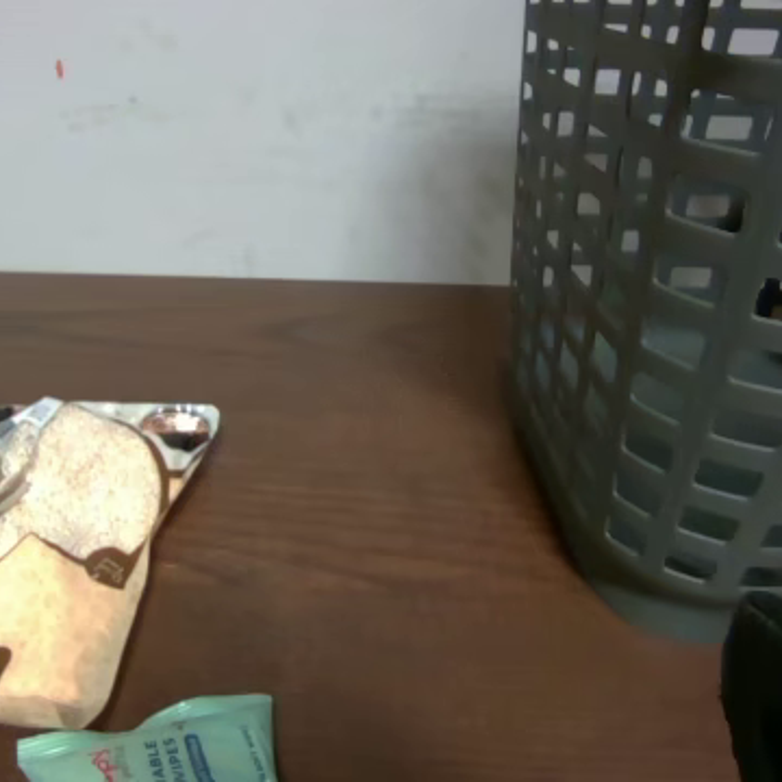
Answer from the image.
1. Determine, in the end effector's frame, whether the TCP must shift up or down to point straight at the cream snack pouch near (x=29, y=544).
down
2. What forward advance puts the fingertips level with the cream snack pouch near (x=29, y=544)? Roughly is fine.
18 centimeters
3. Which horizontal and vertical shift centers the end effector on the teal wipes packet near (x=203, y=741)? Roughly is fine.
left 4 centimeters, down 13 centimeters
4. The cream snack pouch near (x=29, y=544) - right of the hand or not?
nope
